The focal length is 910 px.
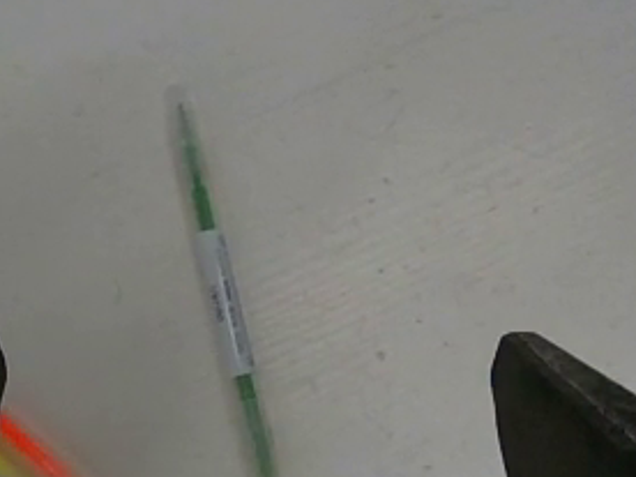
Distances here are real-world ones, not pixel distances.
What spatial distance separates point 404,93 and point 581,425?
21.9cm

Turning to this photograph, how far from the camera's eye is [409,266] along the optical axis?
303 millimetres

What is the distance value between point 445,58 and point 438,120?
0.02 m

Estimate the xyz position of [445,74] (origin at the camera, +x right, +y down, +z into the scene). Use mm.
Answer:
(44, -57, 317)

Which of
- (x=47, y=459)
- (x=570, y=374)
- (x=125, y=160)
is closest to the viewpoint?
(x=570, y=374)

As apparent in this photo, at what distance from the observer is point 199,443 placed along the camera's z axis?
0.29 m

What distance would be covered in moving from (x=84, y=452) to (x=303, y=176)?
0.381ft

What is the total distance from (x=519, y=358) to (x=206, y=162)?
189mm

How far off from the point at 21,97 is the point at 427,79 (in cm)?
14.1

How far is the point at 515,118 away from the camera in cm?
31.5

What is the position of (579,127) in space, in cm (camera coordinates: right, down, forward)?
(8.9, -3.8, 31.5)

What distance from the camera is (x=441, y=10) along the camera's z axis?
32.1 cm

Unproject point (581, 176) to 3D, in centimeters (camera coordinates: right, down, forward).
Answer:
(8.9, -2.1, 31.2)

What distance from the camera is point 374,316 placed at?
300 mm

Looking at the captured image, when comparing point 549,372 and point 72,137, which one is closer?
point 549,372

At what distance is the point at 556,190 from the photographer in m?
0.31

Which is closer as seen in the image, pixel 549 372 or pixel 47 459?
pixel 549 372

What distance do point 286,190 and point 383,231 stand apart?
0.04 meters

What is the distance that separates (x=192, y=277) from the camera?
0.30 metres

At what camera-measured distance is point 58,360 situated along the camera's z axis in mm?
293

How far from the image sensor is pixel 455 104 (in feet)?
1.03

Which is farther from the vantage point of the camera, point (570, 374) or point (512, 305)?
point (512, 305)

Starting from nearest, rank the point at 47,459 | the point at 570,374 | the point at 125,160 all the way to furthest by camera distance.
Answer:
the point at 570,374
the point at 47,459
the point at 125,160
